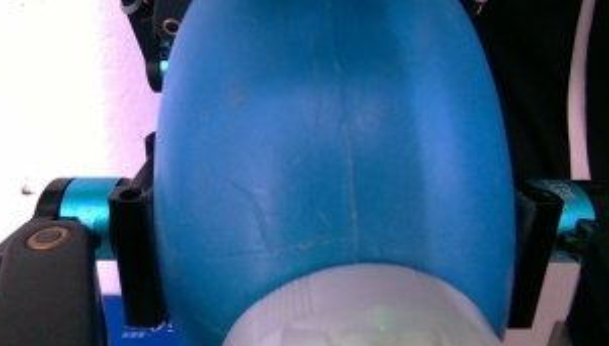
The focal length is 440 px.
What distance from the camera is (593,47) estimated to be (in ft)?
1.099

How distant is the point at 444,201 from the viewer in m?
0.071

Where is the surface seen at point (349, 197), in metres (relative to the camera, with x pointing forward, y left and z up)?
(0.068, -0.007, -0.004)

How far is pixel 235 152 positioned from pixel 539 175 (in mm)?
385

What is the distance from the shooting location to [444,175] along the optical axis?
0.231 feet

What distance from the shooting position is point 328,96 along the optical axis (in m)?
0.068

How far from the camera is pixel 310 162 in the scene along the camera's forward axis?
0.068 m

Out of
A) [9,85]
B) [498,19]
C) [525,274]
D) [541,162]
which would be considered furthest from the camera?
[541,162]

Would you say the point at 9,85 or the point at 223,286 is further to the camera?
the point at 9,85

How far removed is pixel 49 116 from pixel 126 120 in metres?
0.045

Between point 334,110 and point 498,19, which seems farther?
point 498,19

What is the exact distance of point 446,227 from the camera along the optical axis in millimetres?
71

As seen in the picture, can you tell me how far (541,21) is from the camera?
0.355m

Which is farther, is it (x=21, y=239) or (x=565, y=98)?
(x=565, y=98)

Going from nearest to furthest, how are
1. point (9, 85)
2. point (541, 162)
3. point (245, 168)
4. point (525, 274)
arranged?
point (245, 168)
point (525, 274)
point (9, 85)
point (541, 162)

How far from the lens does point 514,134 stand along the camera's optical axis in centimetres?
38.5

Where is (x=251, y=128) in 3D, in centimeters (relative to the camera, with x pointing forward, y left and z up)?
(6.8, 0.8, 0.7)

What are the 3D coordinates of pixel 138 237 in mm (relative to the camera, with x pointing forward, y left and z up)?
(83, 32, -12)

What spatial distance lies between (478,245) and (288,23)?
0.047m

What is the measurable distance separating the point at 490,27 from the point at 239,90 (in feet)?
1.166

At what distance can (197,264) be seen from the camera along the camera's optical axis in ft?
0.230

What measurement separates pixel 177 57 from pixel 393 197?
0.044m

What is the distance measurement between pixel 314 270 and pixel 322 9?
4.1 cm
